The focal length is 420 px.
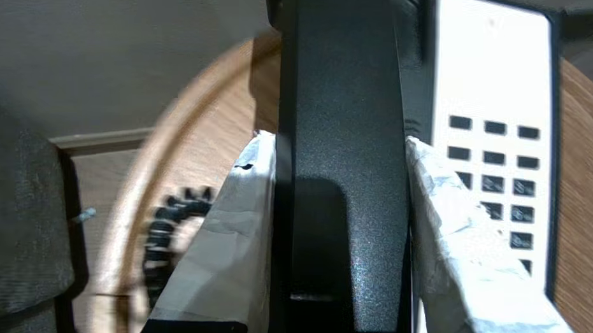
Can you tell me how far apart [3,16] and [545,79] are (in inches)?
16.69

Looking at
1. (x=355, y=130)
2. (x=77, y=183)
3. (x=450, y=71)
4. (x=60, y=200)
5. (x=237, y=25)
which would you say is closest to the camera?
(x=355, y=130)

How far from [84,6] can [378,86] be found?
35.4cm

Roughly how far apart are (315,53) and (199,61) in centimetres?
44.0

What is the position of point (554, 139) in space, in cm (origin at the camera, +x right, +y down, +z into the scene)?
(15.3, -1.6, 24.1)

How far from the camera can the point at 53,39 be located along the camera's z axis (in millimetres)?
406

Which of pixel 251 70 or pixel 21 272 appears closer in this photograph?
pixel 251 70

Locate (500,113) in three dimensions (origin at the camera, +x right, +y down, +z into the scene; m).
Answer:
(0.118, -0.030, 0.235)

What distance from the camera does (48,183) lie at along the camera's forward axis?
59.8cm

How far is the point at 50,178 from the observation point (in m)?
0.608

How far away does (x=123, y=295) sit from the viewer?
0.222m

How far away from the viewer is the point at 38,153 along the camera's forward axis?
57.8cm

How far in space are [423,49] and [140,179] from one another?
0.175m

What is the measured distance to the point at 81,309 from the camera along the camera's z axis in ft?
2.474

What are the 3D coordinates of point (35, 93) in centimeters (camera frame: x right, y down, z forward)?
(-32.6, -9.1, 51.6)

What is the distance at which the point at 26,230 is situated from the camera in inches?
19.76

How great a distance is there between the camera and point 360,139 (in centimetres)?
9.9

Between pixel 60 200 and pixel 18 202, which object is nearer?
pixel 18 202

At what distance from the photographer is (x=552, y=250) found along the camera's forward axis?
23.7 cm

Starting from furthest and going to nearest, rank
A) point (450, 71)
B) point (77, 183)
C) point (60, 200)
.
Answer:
point (77, 183) > point (60, 200) > point (450, 71)

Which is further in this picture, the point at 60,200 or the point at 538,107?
the point at 60,200

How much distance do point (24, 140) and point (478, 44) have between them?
0.553 meters

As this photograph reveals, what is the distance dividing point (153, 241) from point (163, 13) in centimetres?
26.1
